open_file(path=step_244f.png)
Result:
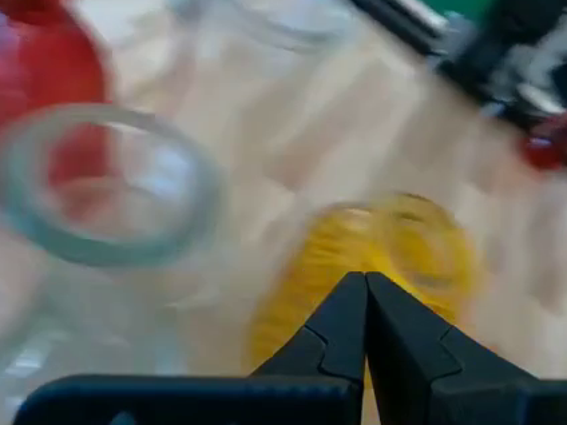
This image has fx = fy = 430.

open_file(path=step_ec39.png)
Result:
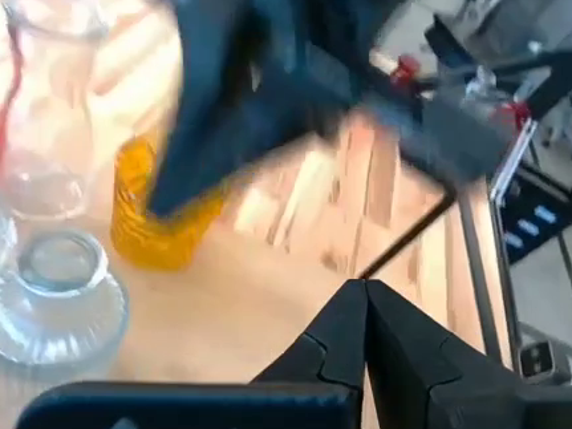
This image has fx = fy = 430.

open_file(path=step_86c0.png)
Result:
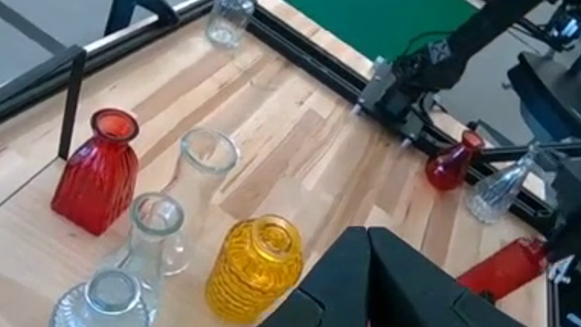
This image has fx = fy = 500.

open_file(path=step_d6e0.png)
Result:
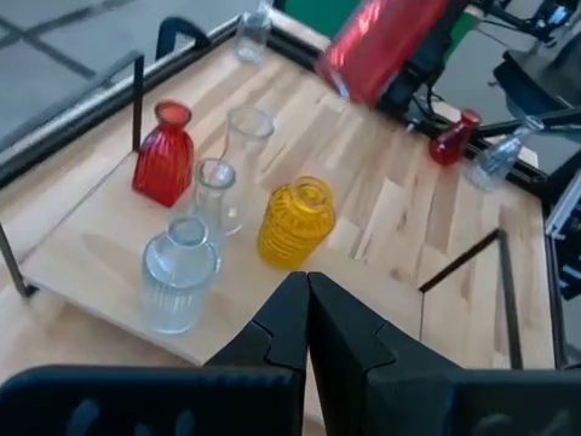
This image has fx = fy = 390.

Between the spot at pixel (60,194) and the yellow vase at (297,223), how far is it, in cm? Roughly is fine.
Roughly 29 centimetres.
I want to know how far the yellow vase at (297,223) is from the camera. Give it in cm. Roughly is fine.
The camera is 39 centimetres from the yellow vase at (297,223).
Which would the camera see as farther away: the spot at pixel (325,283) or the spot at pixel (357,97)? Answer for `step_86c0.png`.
Looks like the spot at pixel (357,97).
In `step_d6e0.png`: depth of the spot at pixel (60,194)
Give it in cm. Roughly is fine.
Roughly 46 centimetres from the viewpoint.
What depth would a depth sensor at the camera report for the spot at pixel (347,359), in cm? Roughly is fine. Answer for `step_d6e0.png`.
Depth: 7 centimetres.
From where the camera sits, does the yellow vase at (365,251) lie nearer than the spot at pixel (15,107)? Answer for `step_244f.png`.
Yes
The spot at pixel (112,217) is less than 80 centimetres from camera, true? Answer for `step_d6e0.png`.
Yes
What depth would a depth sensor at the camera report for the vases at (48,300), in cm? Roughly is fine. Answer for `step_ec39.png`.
Approximately 19 centimetres.
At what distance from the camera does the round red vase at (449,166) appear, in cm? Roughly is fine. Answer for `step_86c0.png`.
About 80 centimetres from the camera.
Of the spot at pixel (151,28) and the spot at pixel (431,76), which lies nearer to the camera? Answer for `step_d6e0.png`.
Looks like the spot at pixel (431,76).
